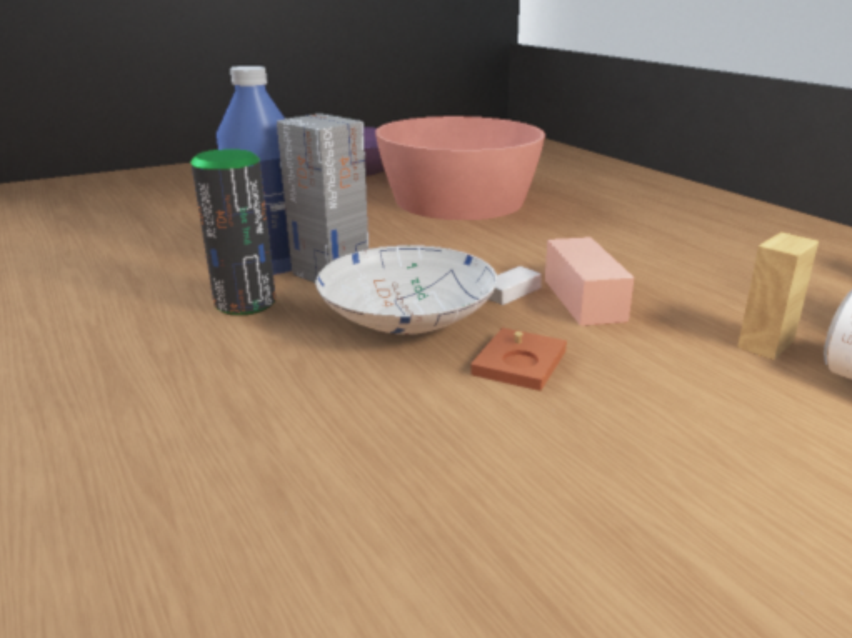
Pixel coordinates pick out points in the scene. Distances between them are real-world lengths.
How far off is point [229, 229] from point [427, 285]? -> About 17.7 cm
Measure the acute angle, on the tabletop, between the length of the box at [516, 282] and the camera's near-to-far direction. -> About 48°
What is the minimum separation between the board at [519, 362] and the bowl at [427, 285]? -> About 2.5 cm
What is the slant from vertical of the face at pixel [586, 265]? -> About 89°
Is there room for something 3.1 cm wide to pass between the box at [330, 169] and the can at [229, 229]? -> Yes
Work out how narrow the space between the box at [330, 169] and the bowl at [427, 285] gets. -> About 2.3 cm
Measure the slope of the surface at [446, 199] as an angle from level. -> About 73°
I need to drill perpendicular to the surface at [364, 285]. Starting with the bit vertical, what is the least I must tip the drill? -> About 36°
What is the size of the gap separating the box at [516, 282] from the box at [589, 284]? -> About 1.0 cm
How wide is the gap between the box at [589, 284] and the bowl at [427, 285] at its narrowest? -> About 6.8 cm
